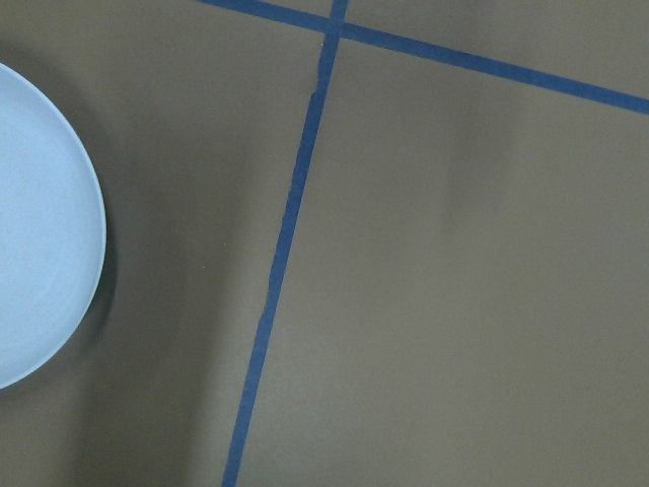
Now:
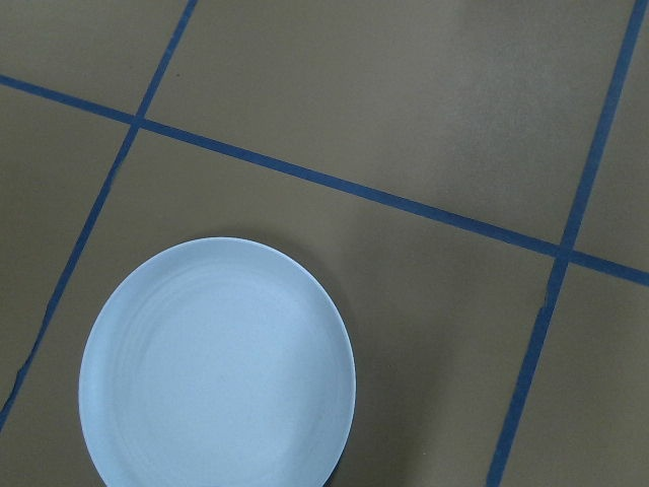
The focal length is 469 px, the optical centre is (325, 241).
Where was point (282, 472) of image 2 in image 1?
[49, 312]
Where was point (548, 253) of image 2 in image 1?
[317, 28]
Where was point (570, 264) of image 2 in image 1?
[341, 39]
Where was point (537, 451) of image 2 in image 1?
[317, 245]
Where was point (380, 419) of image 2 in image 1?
[152, 239]
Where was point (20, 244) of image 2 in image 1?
out of view
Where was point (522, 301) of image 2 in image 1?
[292, 89]
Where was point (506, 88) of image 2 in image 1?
out of view
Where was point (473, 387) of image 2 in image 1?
[247, 190]
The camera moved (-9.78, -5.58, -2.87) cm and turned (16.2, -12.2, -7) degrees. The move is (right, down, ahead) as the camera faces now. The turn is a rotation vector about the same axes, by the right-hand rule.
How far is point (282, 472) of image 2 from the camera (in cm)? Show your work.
In image 1: (49, 312)
Lens distortion: small
With the camera's turn undone = (49, 312) rotated by (-16.2, 12.2, 7) degrees = (142, 414)
Shift in x = 142 - 282 = -140 px
Pixels from centre = 142 - 325 = -183 px
Depth = (focal length * move right - pixels from centre * move ahead) / shift = (469 * (-9.78) - (-183) * (-2.87)) / (-140) = (-4586.82 - 525.21) / (-140) = -5112.03 / (-140) = 36.5 cm
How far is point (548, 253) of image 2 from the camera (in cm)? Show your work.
In image 1: (317, 28)
Lens distortion: small
With the camera's turn undone = (317, 28) rotated by (-16.2, 12.2, 7) degrees = (432, 177)
Shift in x = 432 - 548 = -116 px
Pixels from centre = 432 - 325 = 107 px
Depth = (focal length * move right - pixels from centre * move ahead) / shift = (469 * (-9.78) - 107 * (-2.87)) / (-116) = (-4586.82 - (-307.09)) / (-116) = -4279.73 / (-116) = 36.9 cm
